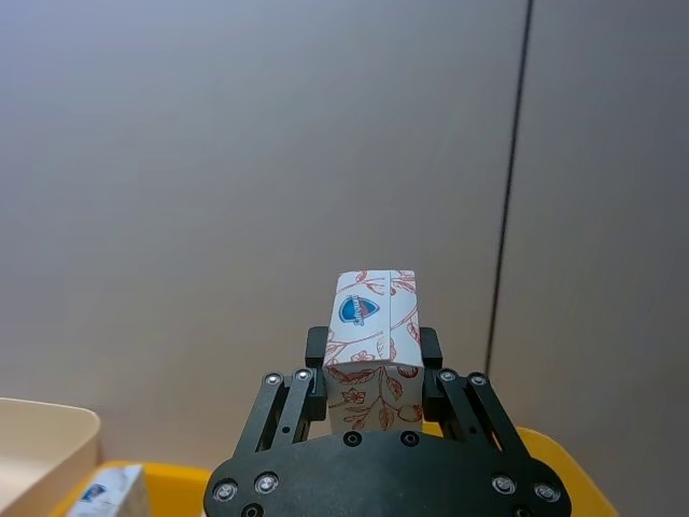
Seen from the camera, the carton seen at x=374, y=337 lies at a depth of 0.156 meters.
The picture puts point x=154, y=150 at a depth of 0.411 meters.
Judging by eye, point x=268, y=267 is 0.417 meters from the camera.
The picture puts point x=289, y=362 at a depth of 0.430 meters.
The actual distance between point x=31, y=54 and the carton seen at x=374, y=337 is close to 0.469 meters.
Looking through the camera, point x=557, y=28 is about 0.364 meters away.
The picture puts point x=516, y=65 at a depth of 0.371 meters.
